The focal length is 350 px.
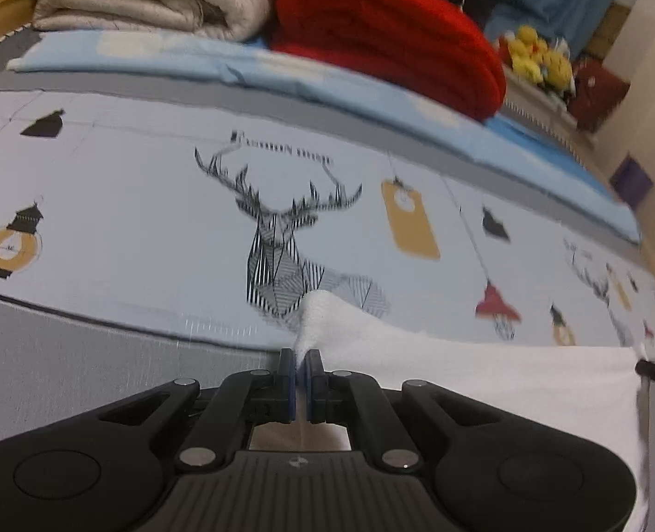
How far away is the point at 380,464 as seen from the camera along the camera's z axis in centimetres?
5.9

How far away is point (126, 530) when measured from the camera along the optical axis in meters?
0.03

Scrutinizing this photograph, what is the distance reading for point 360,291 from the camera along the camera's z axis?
11.67 inches

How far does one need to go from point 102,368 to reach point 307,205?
0.24 metres

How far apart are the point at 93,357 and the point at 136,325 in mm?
39

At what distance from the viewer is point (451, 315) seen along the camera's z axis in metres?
0.32

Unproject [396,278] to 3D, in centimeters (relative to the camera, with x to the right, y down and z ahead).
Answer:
(6.6, 1.1, 32.3)

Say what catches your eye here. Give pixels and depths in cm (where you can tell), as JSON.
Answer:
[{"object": "printed deer", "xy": [291, 251], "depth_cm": 29.6}, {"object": "folded red knit", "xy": [384, 42], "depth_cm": 58.9}, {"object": "grey bedsheet", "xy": [55, 358], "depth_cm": 16.6}, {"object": "white garment", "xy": [472, 372]}]

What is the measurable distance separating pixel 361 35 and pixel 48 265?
662mm

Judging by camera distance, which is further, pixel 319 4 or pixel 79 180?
pixel 319 4

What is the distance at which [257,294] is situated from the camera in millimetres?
258

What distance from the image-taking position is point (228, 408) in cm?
7.9

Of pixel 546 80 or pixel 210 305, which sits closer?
pixel 210 305

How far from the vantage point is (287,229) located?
310mm

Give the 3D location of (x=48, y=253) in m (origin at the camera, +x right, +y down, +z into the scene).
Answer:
(-0.216, -0.011, 0.204)

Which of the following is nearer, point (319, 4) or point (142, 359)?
point (142, 359)

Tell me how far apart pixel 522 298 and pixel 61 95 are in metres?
0.67

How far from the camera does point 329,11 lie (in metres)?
0.53
